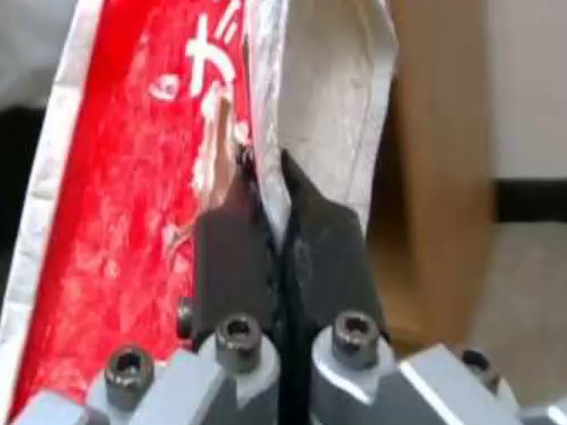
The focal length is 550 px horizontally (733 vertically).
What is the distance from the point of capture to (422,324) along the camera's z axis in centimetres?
60.1

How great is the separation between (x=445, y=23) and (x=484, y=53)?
0.176 meters

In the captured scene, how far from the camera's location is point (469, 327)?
2.265 feet

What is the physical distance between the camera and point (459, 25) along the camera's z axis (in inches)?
23.56

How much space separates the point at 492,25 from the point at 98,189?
2.420ft

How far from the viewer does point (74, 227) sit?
0.149m

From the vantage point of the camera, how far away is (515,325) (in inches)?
27.16

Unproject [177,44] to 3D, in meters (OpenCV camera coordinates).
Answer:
(-0.031, -0.037, 0.156)

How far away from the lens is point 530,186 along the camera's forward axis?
2.715 ft

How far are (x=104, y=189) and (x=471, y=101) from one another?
565 mm

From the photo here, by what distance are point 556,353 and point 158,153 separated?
605mm

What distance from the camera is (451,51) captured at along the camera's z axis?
573 millimetres

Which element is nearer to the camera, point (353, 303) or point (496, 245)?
point (353, 303)

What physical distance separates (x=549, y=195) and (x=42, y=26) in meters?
0.695

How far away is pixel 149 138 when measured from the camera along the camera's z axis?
152mm

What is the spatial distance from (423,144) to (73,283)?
1.367 ft

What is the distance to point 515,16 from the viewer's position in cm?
76.8

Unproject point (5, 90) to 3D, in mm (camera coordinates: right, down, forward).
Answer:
(-303, -99, 557)

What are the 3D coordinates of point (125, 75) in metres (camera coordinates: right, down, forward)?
(-0.048, -0.031, 0.158)
